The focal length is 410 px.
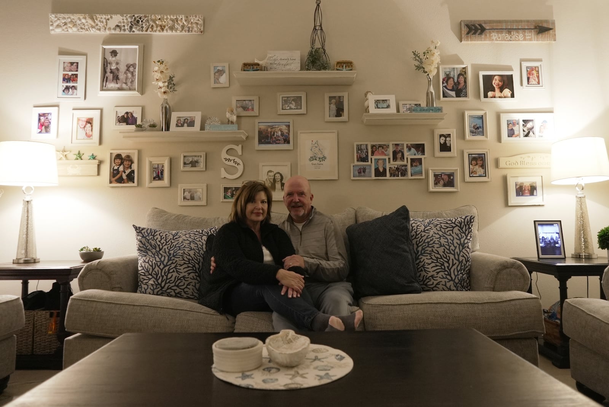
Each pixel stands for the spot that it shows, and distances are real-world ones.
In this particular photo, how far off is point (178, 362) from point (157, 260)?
4.11ft

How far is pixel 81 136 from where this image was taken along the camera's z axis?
123 inches

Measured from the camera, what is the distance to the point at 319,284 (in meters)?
2.23

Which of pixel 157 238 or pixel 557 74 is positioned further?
pixel 557 74

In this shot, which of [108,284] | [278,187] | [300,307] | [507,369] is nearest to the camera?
[507,369]

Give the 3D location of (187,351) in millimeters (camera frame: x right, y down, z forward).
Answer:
(-338, 428, 1191)

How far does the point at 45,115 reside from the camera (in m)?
3.13

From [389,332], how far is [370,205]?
178 centimetres

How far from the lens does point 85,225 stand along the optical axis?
122 inches

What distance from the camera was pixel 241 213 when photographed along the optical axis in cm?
220

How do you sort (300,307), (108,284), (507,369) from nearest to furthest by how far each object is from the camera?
(507,369) → (300,307) → (108,284)

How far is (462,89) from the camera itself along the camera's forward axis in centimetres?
315

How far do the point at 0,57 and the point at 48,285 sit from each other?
5.90 ft

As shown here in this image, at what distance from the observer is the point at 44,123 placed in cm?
313

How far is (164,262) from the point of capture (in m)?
2.25

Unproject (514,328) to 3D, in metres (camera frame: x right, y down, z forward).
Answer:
(0.95, 0.56, 1.86)

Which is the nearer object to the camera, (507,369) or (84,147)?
(507,369)

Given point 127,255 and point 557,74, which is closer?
point 127,255

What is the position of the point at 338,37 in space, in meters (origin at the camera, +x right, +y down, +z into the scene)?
(0.27, -1.29, 3.19)

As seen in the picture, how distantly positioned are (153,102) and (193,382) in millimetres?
2670

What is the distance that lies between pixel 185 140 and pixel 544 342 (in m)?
2.88

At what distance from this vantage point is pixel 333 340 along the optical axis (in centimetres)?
128

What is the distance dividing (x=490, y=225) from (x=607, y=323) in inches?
61.0
